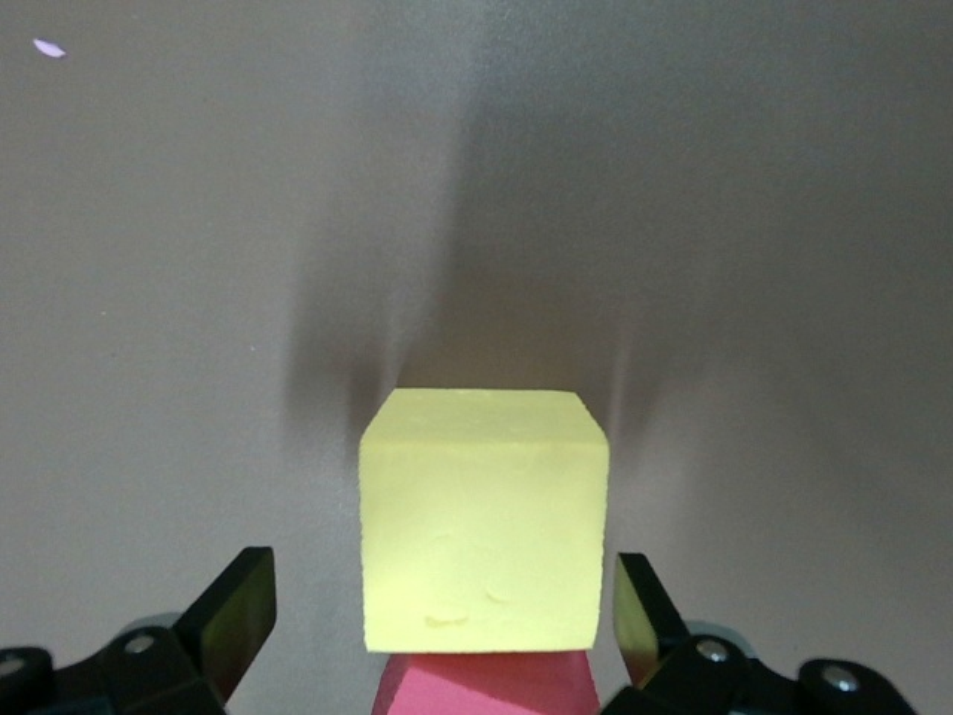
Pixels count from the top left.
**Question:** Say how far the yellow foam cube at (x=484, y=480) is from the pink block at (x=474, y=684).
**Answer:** 5.9 cm

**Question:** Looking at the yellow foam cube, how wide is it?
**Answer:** Just about 6.2 cm.

